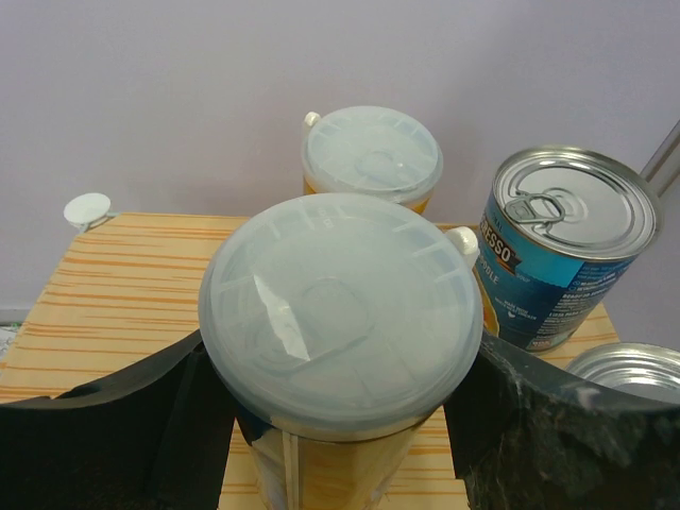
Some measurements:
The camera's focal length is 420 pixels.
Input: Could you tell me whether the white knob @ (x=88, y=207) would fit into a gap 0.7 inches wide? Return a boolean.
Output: false
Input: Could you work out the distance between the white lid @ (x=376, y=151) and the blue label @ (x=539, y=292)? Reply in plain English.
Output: Straight line: 4.7 inches.
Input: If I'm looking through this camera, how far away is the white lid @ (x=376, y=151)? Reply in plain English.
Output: Around 7.6 inches.
